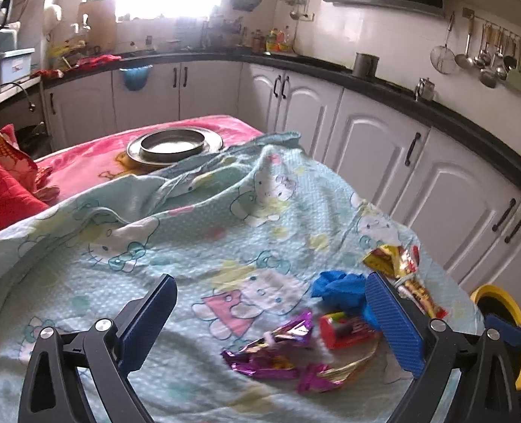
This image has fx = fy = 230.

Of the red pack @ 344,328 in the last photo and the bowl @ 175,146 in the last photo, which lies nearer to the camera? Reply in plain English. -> That's the red pack.
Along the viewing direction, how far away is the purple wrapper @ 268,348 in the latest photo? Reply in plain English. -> Approximately 158 mm.
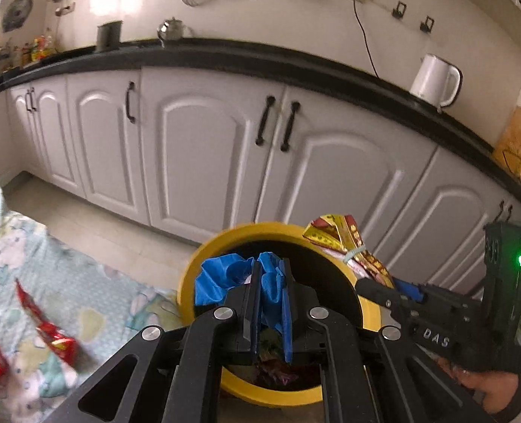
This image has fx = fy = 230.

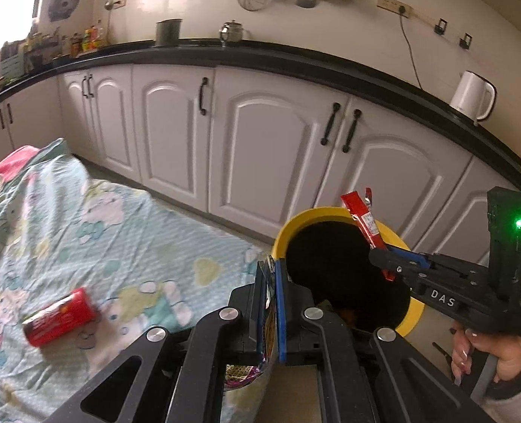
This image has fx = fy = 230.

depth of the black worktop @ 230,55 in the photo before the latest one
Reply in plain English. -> Roughly 419 mm from the viewpoint.
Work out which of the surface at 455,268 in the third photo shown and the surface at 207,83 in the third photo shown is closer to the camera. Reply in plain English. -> Closer: the surface at 455,268 in the third photo shown
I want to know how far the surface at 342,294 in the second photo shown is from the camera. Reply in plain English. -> 344 mm from the camera.
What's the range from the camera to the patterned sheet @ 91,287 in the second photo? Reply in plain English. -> Estimated at 183 mm.
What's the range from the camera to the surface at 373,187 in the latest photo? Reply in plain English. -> Close to 627 mm.
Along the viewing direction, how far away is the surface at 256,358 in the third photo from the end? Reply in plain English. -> Depth: 156 mm.
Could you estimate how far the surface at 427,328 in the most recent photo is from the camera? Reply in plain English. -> Roughly 731 mm from the viewpoint.
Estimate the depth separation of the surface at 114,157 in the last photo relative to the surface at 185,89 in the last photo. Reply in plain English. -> 368 mm.
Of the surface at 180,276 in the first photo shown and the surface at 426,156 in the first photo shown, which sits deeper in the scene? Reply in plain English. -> It would be the surface at 426,156 in the first photo shown.
